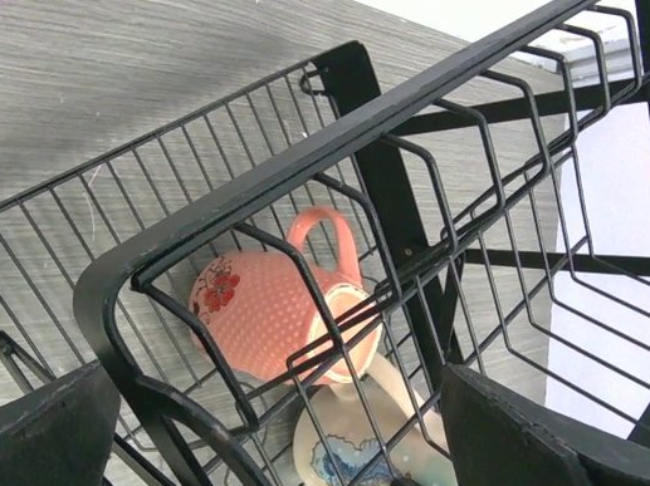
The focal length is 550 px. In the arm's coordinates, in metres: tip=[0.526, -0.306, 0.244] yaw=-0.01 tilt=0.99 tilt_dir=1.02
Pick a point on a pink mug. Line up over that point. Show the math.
Pink mug: pixel (253, 304)
Spot straight below the gripper: (55, 315)
Offset right in the image ≈ 0.093 m
Offset up in the image ≈ 0.005 m
Image right, in the arm's axes = (cos(yaw), sin(yaw)) = (cos(-0.01), sin(-0.01)) = (1.000, -0.010)
Image up, in the arm's axes = (-sin(yaw), cos(yaw)) = (0.010, 1.000)
Move = offset right · image right + offset up · image up = 0.093 · (1.000, -0.010) + 0.005 · (0.010, 1.000) = (0.093, 0.004) m
Goal = tip + move = (0.526, -0.306) + (0.093, 0.004) = (0.619, -0.302) m
Length of the move = √(0.093² + 0.004²) = 0.093 m
Already lined up (within 0.02 m)? 0.093 ≥ 0.02, so no
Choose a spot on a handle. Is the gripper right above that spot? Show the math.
Handle: pixel (312, 214)
Spot straight below the gripper: (55, 315)
Offset right in the image ≈ 0.136 m
Offset up in the image ≈ 0.060 m
Image right, in the arm's axes = (cos(yaw), sin(yaw)) = (cos(-0.01), sin(-0.01)) = (1.000, -0.010)
Image up, in the arm's axes = (-sin(yaw), cos(yaw)) = (0.010, 1.000)
Move = offset right · image right + offset up · image up = 0.136 · (1.000, -0.010) + 0.060 · (0.010, 1.000) = (0.137, 0.059) m
Goal = tip + move = (0.526, -0.306) + (0.137, 0.059) = (0.663, -0.247) m
Length of the move = √(0.137² + 0.059²) = 0.149 m
Lined up (within 0.02 m)? 0.149 ≥ 0.02, so no
